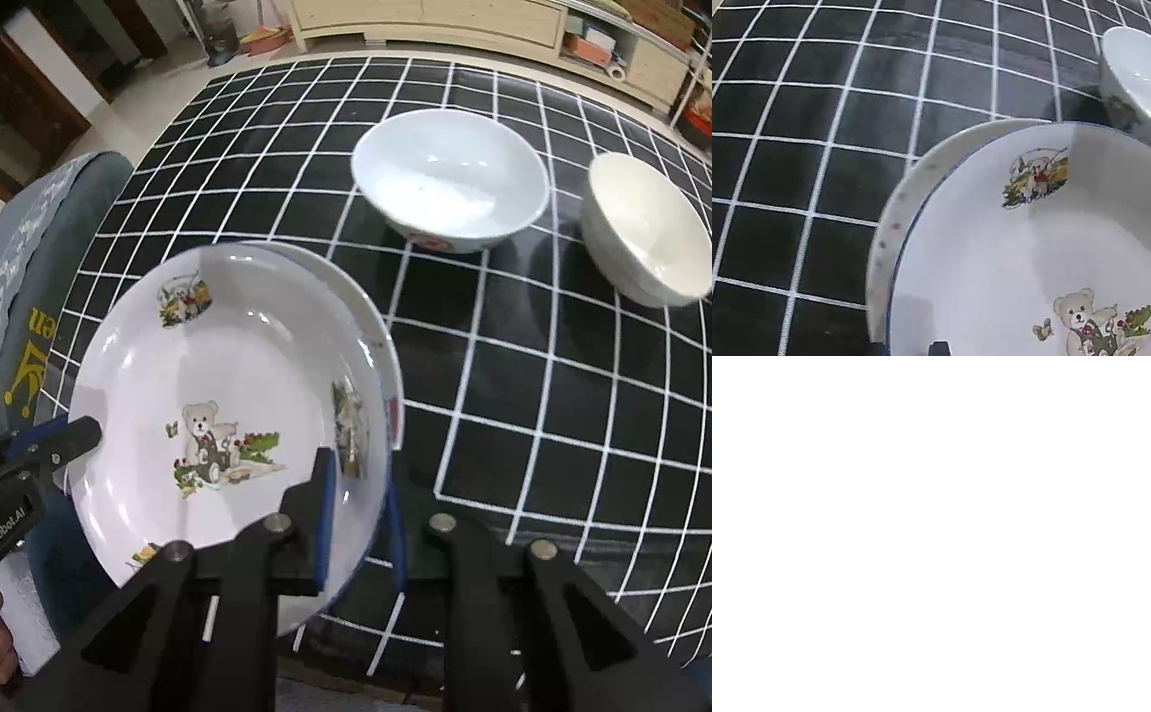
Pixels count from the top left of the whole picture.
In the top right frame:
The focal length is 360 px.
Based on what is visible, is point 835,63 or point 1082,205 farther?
point 835,63

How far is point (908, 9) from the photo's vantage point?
28.8 centimetres

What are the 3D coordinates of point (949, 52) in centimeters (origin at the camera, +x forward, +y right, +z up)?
(26.9, 1.4, 9.9)

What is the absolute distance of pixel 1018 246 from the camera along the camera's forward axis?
15.3 centimetres

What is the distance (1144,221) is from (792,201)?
19.5cm

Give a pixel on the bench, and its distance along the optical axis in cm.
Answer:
(842, 98), 23.6 cm

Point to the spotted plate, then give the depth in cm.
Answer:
(895, 215), 14.9 cm

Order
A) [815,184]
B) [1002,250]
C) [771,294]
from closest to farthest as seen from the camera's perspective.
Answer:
1. [1002,250]
2. [771,294]
3. [815,184]

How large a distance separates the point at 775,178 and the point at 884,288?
113 mm

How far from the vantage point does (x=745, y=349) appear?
15.8 cm

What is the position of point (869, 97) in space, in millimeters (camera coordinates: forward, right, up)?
(239, -40, 56)

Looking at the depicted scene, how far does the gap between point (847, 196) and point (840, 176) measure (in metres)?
0.014

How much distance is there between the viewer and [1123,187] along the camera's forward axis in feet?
0.530

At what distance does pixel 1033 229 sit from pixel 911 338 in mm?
77

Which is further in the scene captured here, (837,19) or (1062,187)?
(837,19)

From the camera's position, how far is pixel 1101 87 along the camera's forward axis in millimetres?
240

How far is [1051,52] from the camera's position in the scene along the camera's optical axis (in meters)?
0.291

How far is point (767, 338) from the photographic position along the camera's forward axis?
0.163 meters

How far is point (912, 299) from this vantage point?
119mm
